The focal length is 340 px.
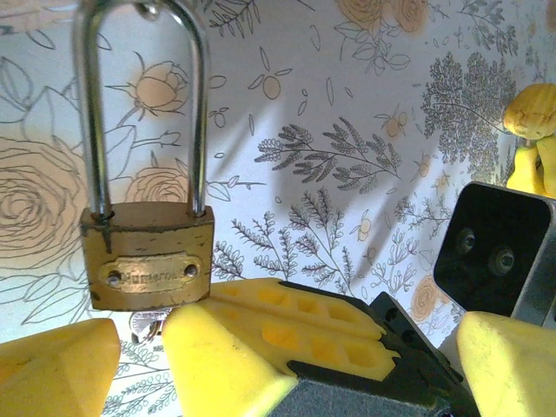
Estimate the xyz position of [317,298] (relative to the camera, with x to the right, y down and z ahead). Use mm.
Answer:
(13, 31, 119)

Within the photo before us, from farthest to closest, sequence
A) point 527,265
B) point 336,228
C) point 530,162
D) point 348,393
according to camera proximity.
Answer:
point 530,162 > point 336,228 > point 527,265 > point 348,393

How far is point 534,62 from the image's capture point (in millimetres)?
316

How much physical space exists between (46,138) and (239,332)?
0.079m

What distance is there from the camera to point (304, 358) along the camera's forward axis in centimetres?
8.3

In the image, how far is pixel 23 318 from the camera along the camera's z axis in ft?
0.338

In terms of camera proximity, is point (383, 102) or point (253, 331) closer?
point (253, 331)

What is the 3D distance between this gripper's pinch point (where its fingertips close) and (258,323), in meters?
0.009

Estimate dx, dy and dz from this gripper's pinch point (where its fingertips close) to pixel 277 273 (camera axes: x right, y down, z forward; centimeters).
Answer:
(-0.3, -0.3, 7.0)

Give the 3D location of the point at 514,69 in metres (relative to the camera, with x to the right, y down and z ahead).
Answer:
(0.204, -0.122, 0.292)

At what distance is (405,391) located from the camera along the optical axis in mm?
83

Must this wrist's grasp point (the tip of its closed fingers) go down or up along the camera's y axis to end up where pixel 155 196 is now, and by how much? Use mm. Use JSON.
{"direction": "up", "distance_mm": 39}

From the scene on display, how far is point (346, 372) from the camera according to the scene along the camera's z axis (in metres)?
0.082

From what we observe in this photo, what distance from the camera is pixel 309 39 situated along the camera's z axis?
15.1 cm

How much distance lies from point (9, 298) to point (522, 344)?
0.136 m

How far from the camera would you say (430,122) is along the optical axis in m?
0.224

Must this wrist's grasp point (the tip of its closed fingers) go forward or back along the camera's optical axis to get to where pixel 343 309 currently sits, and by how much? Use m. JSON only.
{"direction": "forward", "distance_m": 0.024}

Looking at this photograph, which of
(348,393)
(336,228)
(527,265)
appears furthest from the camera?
(336,228)

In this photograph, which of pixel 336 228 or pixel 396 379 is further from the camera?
pixel 336 228

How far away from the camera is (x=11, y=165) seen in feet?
0.311

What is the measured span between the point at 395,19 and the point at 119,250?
0.185 m

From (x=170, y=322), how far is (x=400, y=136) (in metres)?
0.171

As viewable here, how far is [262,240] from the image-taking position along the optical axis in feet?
0.508

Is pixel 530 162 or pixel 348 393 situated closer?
pixel 348 393

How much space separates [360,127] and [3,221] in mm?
157

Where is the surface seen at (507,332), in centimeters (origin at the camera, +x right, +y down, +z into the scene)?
(5.2, 2.9, 7.7)
